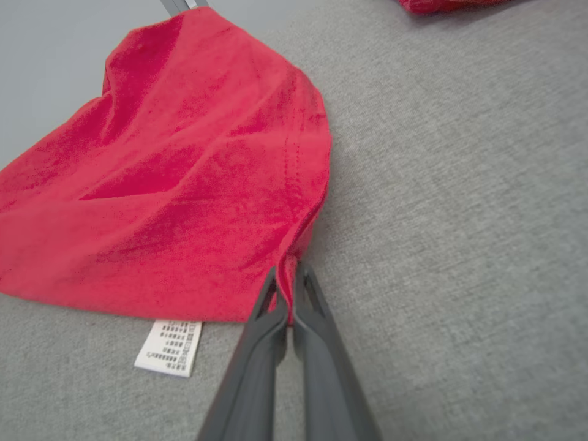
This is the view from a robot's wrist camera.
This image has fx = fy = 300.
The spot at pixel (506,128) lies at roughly 4.5 in from the camera.
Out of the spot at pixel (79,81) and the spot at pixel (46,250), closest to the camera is the spot at pixel (46,250).
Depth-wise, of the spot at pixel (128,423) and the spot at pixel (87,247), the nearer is the spot at pixel (128,423).
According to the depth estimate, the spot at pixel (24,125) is 24.4 in from the camera.
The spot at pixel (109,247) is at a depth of 5.3 in.
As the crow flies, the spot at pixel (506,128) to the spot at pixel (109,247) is 6.7 in.
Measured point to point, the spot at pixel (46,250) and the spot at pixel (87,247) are 1.5 in apart.
